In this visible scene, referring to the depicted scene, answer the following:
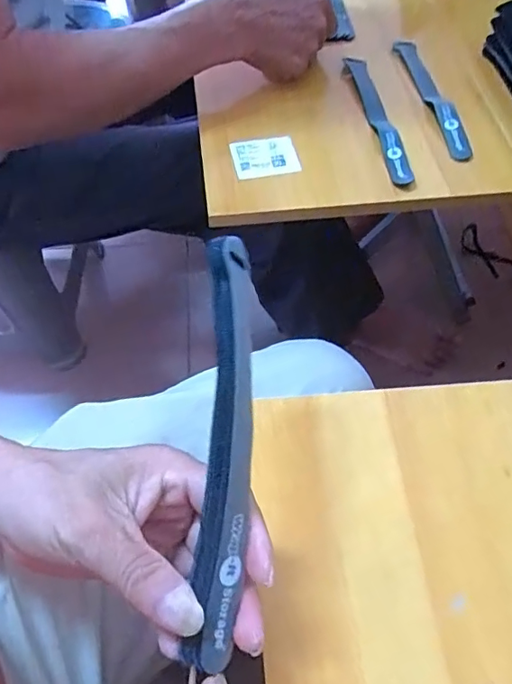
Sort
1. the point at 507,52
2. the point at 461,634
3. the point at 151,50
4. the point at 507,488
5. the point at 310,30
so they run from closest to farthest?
the point at 461,634
the point at 507,488
the point at 151,50
the point at 310,30
the point at 507,52

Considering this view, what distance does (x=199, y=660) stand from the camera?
0.215 metres

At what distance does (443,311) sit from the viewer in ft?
3.169

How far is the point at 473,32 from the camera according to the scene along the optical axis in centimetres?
70.7

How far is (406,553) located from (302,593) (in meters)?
0.068

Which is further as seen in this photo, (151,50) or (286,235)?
(286,235)

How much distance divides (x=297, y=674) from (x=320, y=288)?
60.4 cm

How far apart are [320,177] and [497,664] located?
41.0 cm

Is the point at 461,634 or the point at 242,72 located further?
the point at 242,72

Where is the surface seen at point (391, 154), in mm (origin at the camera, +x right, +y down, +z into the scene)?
(128, -176, 480)

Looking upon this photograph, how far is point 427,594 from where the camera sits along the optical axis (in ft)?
0.967

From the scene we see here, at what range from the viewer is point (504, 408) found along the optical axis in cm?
35.0

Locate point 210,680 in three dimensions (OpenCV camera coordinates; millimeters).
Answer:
(-19, 145, 218)

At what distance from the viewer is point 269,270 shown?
29.05 inches

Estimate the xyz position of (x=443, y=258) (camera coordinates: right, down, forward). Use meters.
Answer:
(0.334, -0.149, 0.911)

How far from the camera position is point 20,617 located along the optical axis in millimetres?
331

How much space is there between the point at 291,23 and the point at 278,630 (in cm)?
52.5

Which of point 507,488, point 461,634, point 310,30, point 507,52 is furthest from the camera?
point 507,52

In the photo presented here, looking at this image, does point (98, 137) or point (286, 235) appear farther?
point (286, 235)

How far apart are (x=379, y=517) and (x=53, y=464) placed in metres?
0.195

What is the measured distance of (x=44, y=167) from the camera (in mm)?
537

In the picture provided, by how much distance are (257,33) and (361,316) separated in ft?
1.576

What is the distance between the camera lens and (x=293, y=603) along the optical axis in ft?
0.936
